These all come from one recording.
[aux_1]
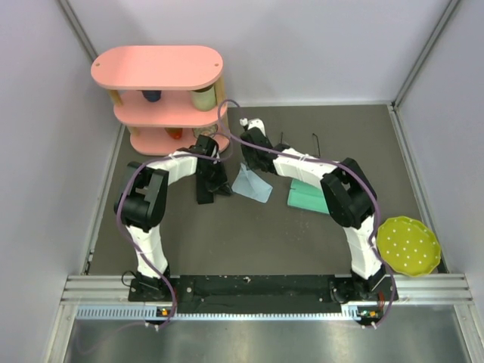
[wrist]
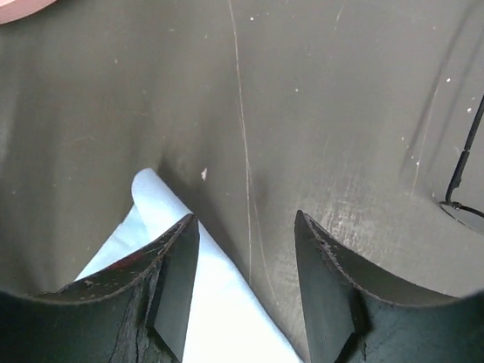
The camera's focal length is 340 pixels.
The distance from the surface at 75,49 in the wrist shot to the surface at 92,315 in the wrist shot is 7.0 inches.
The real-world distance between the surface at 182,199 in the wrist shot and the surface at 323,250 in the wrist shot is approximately 4.4 inches.
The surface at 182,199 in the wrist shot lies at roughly 7.7 inches from the camera.
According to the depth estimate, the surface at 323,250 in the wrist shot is 4.0 inches from the camera.
